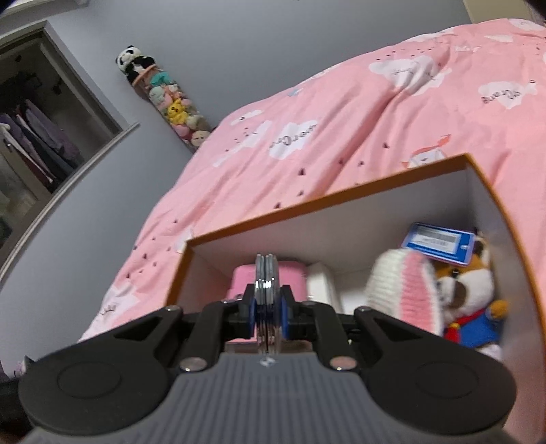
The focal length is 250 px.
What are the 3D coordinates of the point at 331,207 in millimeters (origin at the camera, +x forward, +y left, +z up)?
(209, -52, 18)

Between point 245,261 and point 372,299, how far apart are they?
0.156 metres

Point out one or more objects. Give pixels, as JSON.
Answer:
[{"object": "round mirror", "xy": [269, 290]}]

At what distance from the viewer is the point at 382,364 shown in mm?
51

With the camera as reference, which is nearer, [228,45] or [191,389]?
[191,389]

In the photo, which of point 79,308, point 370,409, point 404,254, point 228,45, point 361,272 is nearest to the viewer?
point 370,409

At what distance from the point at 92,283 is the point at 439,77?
1723 mm

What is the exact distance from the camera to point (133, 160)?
1612 mm

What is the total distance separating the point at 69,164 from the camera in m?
1.742

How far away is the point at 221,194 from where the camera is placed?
568 mm

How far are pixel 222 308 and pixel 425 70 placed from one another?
2.242 ft

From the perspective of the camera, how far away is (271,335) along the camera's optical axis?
124mm

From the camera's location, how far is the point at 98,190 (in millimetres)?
1329

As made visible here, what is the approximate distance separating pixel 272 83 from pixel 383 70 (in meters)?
1.481

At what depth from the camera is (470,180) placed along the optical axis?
15.2 cm

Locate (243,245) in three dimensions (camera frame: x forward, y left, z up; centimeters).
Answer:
(26.9, 2.8, -1.7)

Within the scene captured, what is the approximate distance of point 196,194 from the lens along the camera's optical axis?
63.4 cm

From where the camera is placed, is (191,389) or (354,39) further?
(354,39)
